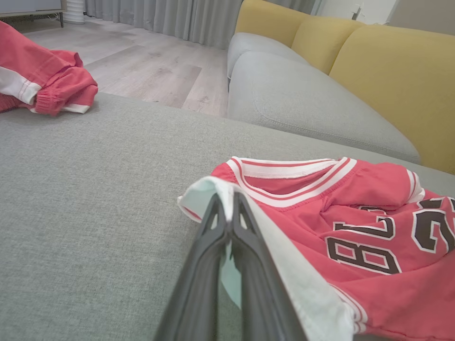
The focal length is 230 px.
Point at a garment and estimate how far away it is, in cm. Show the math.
Position in the image: (13, 75)
Opposite edges: (10, 108), (11, 26)
Size in the image = sqrt((11 - 10)**2 + (108 - 26)**2) = 82 px
True size ~ 10.4 cm
Distance from the camera = focal length * true size / size in the image = 230 * 10.4 / 82 = 29.2 cm
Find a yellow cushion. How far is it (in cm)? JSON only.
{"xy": [325, 31], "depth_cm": 167.4}
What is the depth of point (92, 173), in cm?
23.2
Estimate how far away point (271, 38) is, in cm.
245.1
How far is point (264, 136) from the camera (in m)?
0.40
